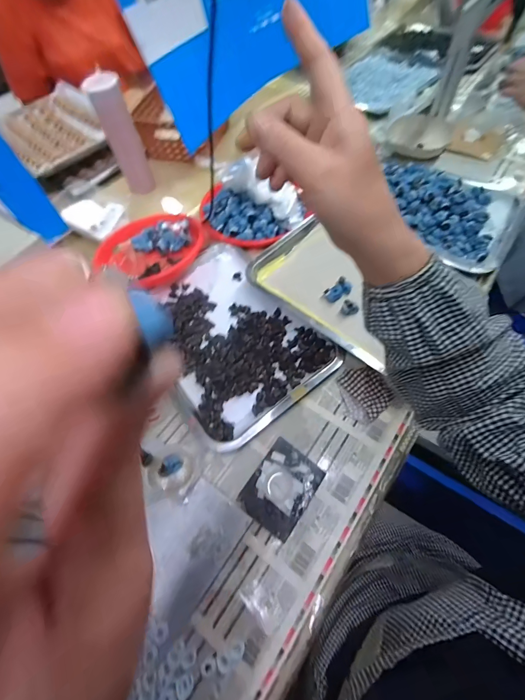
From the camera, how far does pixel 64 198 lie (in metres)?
0.739

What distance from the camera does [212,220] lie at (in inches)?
24.83

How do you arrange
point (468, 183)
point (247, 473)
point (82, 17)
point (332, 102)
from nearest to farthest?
1. point (332, 102)
2. point (247, 473)
3. point (468, 183)
4. point (82, 17)

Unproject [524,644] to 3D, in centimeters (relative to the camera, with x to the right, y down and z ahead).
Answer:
(16.1, 18.1, 19.2)

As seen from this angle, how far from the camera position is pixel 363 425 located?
446 mm

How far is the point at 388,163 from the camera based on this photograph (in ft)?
2.385

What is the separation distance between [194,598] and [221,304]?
423 millimetres

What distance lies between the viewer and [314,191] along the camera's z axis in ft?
0.677

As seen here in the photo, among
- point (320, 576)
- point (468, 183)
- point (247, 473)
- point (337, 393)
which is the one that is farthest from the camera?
point (468, 183)

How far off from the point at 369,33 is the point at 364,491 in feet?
5.838

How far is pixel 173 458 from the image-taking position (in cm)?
38.8

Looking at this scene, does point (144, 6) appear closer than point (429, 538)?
No

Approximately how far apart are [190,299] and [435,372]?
0.416 m

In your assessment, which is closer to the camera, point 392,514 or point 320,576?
point 320,576

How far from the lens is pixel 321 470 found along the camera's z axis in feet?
1.348

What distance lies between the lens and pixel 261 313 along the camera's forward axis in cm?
53.8

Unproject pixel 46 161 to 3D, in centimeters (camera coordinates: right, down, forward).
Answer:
(-49.3, -42.9, 71.0)

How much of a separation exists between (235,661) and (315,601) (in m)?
0.102

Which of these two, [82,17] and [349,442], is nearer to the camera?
[349,442]

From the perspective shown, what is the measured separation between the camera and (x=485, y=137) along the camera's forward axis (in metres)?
0.757

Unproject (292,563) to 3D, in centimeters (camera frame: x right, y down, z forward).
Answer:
(3.5, 25.4, 37.1)

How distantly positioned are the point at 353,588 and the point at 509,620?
25.0 centimetres

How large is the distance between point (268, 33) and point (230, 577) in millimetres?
1147
